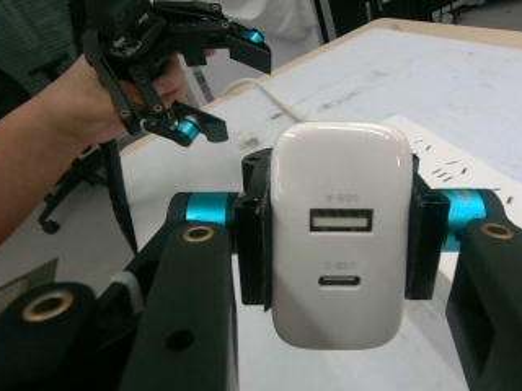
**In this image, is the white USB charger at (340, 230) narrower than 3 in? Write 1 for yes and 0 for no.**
1

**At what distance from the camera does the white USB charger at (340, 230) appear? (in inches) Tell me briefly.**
3.5 in from the camera.

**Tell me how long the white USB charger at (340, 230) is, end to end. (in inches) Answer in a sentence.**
I'd put the white USB charger at (340, 230) at 2.3 in.

